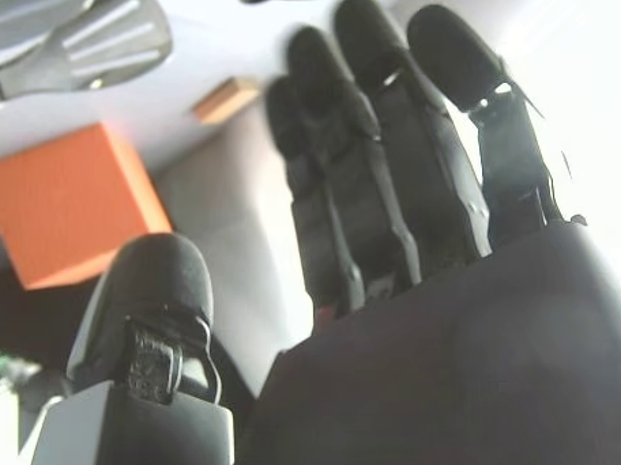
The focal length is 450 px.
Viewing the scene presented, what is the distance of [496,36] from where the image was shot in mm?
375

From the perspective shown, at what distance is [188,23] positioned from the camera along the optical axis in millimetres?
304

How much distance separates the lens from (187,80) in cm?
38.7

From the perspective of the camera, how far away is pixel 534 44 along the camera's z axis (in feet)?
1.194

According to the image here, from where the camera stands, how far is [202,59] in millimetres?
362

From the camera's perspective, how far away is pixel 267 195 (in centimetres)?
57.0

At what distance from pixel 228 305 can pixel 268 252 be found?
146 mm

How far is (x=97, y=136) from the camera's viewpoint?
1.286 feet

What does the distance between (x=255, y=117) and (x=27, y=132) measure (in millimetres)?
229

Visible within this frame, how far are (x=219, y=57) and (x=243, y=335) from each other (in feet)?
1.543

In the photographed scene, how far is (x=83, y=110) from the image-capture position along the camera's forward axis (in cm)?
36.6

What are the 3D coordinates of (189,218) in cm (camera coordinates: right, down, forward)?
(-16.8, -2.0, 65.5)

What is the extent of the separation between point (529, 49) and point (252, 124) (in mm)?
307

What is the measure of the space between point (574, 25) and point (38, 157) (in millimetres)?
450

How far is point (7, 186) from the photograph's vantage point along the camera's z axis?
38.0cm

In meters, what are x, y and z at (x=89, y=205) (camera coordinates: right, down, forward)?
(-0.178, -0.022, 0.387)

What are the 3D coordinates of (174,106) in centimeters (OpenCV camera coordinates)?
(-12.5, -11.8, 43.5)

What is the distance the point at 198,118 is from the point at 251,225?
0.166 m
